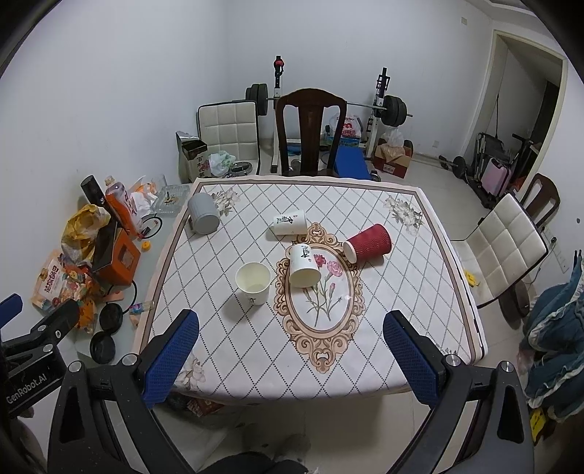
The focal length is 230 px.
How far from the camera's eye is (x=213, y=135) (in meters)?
1.326

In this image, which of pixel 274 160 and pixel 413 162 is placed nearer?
pixel 274 160

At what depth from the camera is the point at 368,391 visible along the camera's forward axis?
0.383 m

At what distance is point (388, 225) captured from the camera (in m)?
0.672

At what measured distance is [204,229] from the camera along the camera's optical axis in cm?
61.4

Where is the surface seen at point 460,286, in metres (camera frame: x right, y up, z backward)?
(0.513, -0.117, -0.527)

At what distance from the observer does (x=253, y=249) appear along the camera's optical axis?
603mm

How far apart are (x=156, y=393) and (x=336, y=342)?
441mm

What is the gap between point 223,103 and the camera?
1.200 metres

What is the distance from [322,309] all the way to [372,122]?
2194mm

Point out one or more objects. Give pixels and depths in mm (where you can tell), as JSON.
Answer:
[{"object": "white padded chair", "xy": [500, 248]}, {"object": "dark wooden chair", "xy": [310, 131], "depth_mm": 1226}, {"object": "patterned tablecloth", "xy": [420, 292], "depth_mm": 525}, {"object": "grey mug", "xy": [203, 213], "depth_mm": 580}, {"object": "glass ashtray", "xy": [168, 202]}, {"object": "red ribbed cup", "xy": [369, 243], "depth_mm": 539}]

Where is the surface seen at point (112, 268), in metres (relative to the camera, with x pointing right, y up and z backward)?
(-0.461, -0.055, -0.449)

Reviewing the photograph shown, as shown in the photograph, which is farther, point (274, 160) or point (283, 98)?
point (274, 160)

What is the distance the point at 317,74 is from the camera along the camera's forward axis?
1.750 m

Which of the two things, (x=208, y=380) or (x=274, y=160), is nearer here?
(x=208, y=380)

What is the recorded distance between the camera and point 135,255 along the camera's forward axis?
558 millimetres

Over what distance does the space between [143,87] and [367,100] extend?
217.4cm

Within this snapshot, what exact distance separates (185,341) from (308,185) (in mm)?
747
